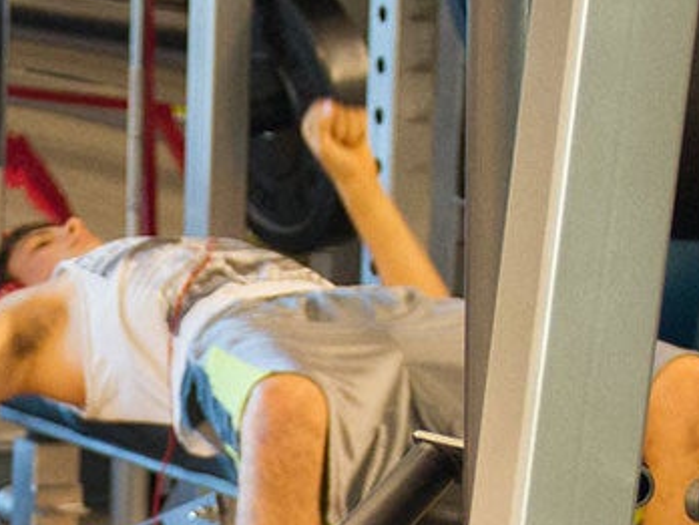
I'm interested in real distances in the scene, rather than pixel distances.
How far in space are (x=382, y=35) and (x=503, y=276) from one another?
317 cm

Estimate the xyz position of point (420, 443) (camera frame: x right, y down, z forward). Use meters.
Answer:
(0.03, 0.09, 1.60)

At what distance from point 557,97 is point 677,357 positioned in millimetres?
2758

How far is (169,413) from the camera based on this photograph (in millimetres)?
3961

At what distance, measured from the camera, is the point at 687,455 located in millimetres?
3793

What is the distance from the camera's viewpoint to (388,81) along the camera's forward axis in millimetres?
4303

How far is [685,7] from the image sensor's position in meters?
1.13

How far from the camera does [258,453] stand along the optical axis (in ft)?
12.0

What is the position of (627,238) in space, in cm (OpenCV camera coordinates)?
(9, -1, 112)

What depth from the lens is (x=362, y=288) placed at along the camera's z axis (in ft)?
13.0

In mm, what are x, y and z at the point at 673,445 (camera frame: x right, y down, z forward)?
(355, 203, 3786)

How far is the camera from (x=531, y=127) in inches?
44.4

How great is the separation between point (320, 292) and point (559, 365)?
280 cm

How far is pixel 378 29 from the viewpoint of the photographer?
14.1 ft

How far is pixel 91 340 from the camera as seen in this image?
13.3 ft
